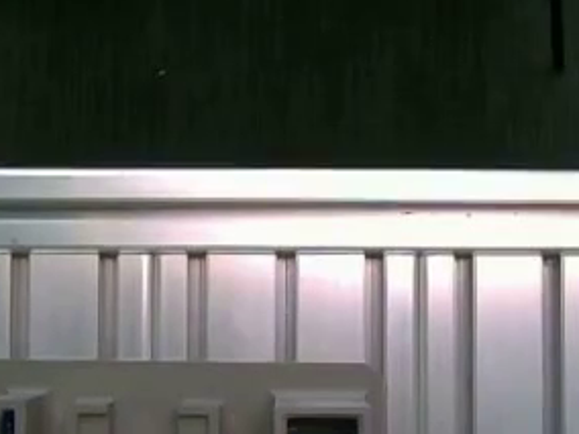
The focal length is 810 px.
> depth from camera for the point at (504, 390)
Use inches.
I'd say 13.9 inches.
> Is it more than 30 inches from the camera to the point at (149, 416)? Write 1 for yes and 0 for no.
0
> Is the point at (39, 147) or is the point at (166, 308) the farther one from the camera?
I think the point at (39, 147).
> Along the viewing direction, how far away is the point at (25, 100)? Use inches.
Looks like 47.5 inches.
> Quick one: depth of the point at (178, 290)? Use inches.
Its depth is about 14.1 inches.
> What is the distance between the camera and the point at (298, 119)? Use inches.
Approximately 47.0 inches.
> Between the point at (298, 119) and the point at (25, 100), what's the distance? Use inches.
Straight line: 15.8 inches.
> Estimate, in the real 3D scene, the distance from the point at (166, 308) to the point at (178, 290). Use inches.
It's about 0.4 inches.
